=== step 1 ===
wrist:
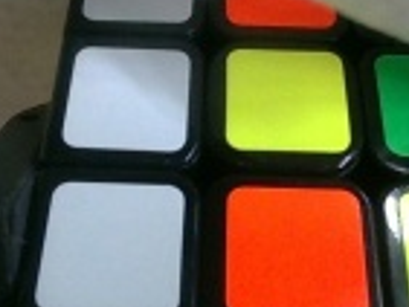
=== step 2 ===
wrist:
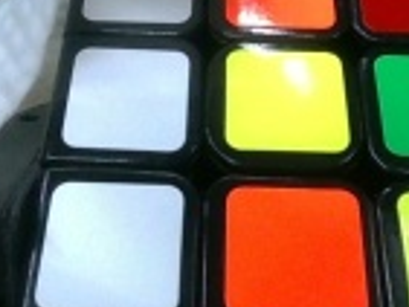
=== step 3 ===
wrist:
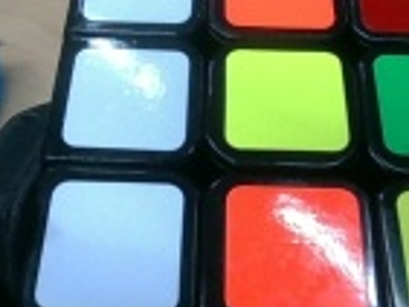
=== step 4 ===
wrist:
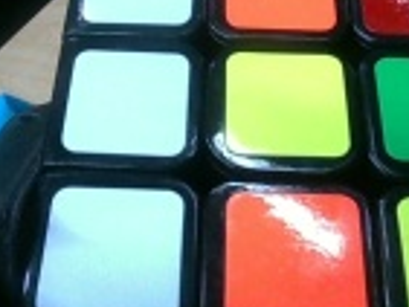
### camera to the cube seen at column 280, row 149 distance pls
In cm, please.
Roughly 8.0cm

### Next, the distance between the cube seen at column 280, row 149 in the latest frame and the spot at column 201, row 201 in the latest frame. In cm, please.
Roughly 1.2cm

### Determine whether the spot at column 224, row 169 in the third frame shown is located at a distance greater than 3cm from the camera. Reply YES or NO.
YES

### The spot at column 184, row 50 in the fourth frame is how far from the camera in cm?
Roughly 8.7cm

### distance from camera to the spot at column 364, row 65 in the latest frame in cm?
Roughly 8.5cm

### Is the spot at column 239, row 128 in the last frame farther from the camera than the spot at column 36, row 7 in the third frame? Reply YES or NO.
NO

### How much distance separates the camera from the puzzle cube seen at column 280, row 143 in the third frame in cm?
Roughly 7.8cm

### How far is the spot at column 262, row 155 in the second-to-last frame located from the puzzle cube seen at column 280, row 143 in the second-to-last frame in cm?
Roughly 0.3cm

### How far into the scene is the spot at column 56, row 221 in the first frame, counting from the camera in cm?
Roughly 7.5cm

